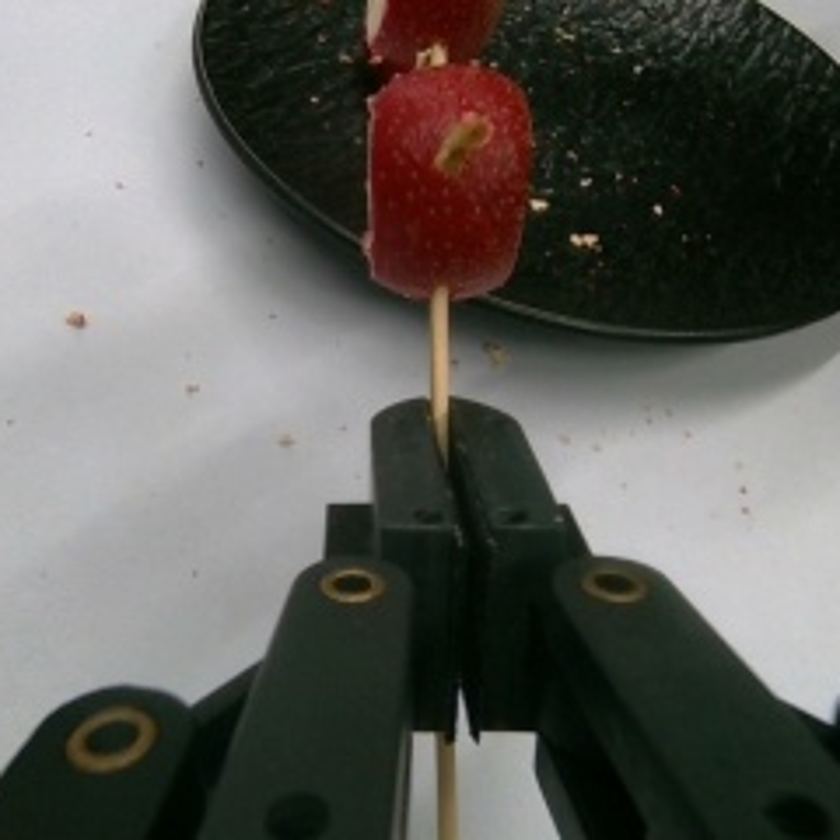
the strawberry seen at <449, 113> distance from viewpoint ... 3 inches
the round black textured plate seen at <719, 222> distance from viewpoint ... 8 inches
